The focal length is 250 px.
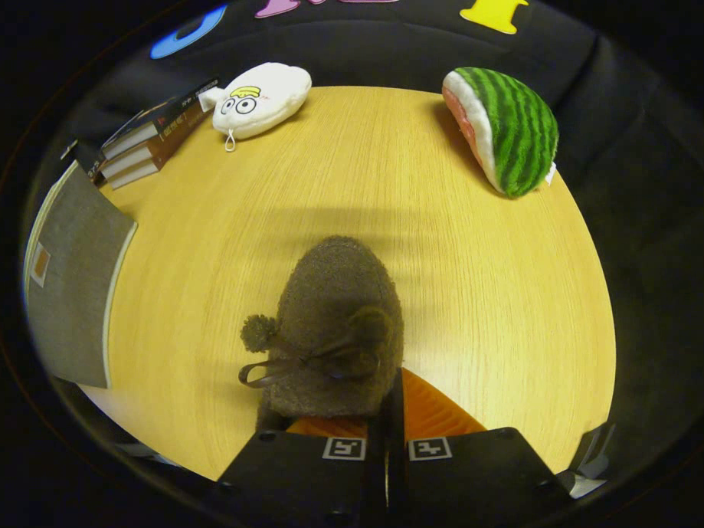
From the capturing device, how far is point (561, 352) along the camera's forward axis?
0.167 metres

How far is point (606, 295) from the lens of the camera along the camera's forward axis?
18.7 centimetres

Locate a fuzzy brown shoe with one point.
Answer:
(338, 316)

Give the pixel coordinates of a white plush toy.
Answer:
(262, 97)

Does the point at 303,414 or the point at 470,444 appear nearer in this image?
the point at 470,444

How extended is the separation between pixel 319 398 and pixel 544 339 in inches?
8.30

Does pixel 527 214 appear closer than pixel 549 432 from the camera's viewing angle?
No

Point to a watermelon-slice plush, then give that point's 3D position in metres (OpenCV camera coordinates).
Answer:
[507,128], at (0.163, -0.178, 0.200)

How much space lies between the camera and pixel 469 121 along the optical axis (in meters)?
0.237

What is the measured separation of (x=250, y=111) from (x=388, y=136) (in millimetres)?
212

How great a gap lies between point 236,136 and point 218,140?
79mm

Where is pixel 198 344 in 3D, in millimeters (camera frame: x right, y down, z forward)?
(-150, 84, 196)

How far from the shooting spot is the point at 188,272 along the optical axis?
0.232 meters

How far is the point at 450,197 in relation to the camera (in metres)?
0.262

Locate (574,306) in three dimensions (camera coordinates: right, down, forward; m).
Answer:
(0.235, 0.052, 0.187)

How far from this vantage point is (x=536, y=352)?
17.2cm

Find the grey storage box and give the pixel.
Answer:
[73,285]

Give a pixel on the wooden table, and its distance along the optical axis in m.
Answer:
(492, 293), 0.205 m

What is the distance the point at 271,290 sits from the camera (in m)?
0.217

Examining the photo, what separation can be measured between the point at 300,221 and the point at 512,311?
0.230 metres

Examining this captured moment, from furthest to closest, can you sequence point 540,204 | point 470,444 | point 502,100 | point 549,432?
point 540,204 > point 502,100 > point 549,432 > point 470,444

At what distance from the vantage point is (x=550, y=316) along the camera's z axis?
186mm
